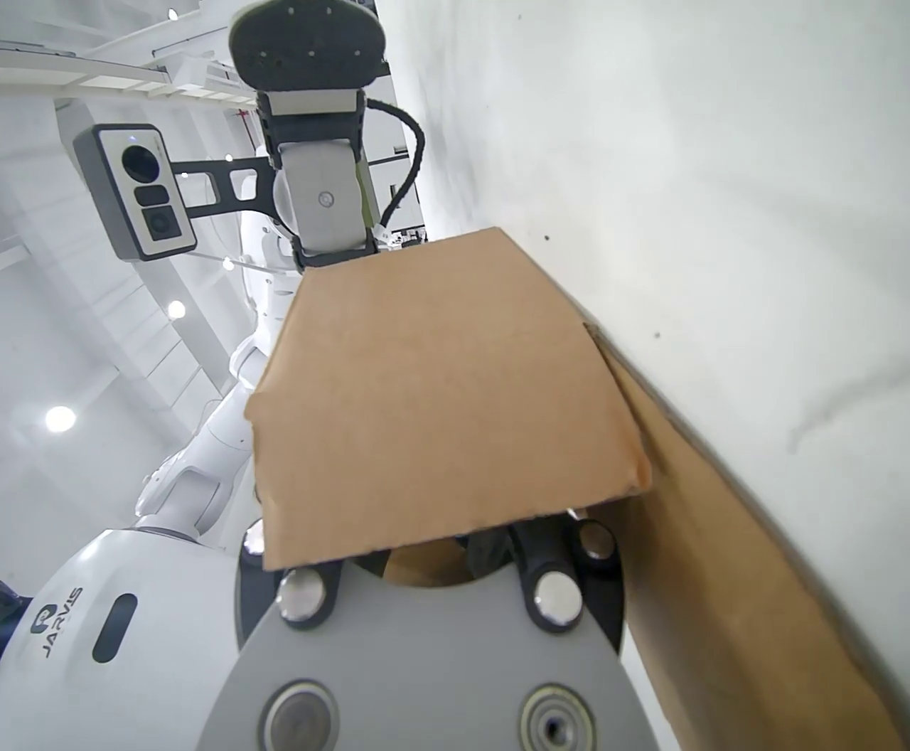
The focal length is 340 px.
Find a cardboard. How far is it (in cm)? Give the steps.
Position in the image: (434, 392)
Edge pixels: (253, 430), (599, 354)
Size in pixels = sqrt((599 - 253)^2 + (430 - 354)^2) = 354 px
Actual size: about 6.8 cm
Depth = focal length * actual size / size in pixels = 340 * 6.8 / 354 = 6.5 cm
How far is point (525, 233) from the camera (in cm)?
10.2
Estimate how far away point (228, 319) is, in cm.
541.4
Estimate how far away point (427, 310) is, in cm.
8.2
